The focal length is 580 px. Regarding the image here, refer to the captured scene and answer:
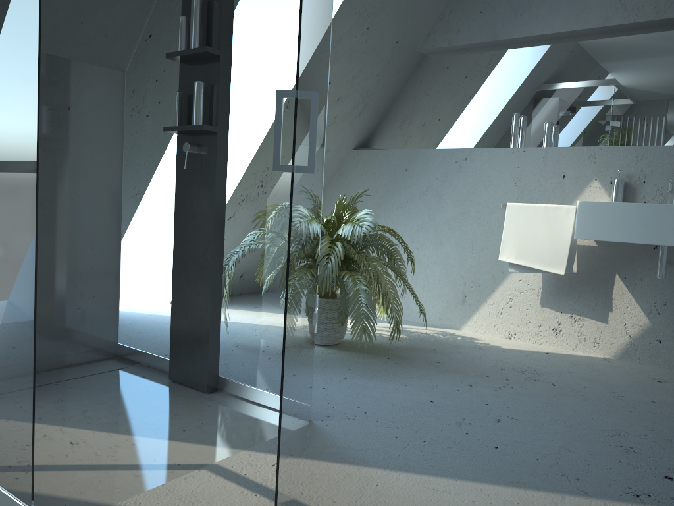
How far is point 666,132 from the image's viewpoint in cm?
331

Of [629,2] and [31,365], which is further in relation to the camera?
[629,2]

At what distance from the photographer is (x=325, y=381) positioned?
2.64 m

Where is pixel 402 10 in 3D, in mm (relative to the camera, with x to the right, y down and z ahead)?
(416, -1538, 3711)

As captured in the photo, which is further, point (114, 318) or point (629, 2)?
point (629, 2)

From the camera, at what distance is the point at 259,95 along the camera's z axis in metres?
2.25

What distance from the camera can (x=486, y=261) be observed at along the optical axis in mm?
3842

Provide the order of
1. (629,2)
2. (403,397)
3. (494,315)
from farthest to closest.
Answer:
(494,315)
(629,2)
(403,397)

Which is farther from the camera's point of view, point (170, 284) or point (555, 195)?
point (555, 195)

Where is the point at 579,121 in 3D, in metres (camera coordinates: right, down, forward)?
(1.49, -0.81, 3.58)

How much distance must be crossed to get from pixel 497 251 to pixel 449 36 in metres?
1.49

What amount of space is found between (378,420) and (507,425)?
0.49 meters

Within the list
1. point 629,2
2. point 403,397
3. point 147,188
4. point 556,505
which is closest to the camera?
point 556,505

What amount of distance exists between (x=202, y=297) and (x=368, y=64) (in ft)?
7.20

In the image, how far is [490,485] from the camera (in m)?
1.72

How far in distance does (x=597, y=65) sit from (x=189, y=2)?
8.04 feet

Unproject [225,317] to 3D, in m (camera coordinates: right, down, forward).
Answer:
(-0.46, 0.26, 2.40)

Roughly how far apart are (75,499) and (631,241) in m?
2.70

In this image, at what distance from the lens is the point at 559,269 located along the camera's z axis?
133 inches

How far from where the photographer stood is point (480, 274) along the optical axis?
3.87 meters

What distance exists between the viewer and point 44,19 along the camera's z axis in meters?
2.36

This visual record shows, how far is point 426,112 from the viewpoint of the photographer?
4208mm

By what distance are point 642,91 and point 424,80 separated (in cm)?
145
